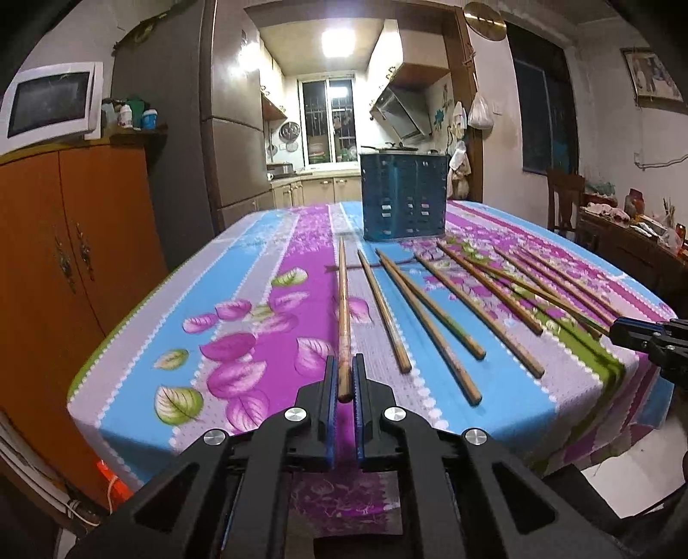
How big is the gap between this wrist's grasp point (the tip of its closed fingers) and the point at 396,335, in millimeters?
73

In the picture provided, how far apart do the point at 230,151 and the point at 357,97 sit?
3094mm

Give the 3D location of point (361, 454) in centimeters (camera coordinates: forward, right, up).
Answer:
(6.8, 0.5, -4.8)

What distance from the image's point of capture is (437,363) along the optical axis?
0.551ft

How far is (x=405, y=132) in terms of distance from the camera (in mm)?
2390

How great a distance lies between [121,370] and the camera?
16.6cm

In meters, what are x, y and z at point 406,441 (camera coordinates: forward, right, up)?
(0.066, 0.018, -0.042)

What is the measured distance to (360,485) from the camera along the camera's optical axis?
0.11 m

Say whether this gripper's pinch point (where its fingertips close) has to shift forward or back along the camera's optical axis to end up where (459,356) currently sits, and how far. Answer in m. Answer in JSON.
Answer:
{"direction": "forward", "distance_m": 0.041}

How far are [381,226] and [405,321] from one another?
0.732 feet

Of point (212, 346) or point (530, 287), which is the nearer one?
point (212, 346)

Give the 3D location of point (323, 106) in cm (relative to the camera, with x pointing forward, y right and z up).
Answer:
(306.2, -28.1, 263.1)

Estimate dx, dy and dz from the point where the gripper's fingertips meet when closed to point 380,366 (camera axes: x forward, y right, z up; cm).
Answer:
(4.1, 2.5, -1.4)

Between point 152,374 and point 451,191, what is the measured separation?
1835 millimetres

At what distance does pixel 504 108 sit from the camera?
1188 mm

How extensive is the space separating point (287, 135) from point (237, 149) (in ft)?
8.84

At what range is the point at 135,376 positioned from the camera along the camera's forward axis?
6.33 inches

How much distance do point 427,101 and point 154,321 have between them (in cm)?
265.9

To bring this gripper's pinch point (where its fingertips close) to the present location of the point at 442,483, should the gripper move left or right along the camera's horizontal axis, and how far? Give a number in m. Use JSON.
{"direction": "right", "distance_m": 0.024}

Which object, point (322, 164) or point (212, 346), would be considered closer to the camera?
point (212, 346)

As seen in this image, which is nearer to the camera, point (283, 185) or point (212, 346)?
point (212, 346)

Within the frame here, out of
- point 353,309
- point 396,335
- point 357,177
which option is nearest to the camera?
point 396,335

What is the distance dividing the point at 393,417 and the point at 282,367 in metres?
0.12

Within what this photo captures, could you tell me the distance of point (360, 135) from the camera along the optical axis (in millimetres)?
3218

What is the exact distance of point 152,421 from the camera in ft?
0.41

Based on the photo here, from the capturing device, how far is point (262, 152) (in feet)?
3.97

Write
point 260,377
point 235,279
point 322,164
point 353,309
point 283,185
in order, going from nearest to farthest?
point 260,377
point 353,309
point 235,279
point 283,185
point 322,164
